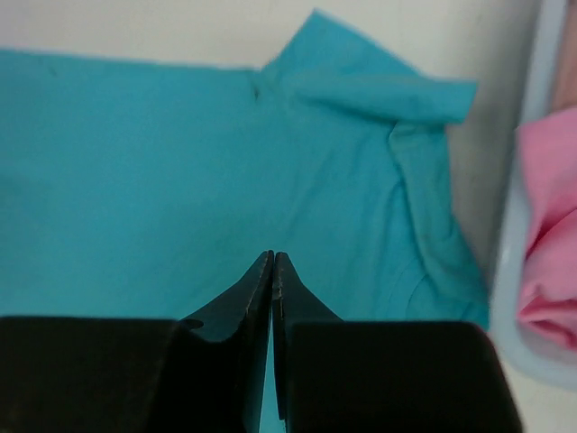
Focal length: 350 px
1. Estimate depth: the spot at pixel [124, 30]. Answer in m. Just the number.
0.356
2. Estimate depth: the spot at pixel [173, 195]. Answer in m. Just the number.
0.337
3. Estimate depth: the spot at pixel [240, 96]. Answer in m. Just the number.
0.338
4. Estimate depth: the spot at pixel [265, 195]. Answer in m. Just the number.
0.328
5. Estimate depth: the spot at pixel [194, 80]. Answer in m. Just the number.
0.345
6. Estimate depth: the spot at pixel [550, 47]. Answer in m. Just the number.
0.214
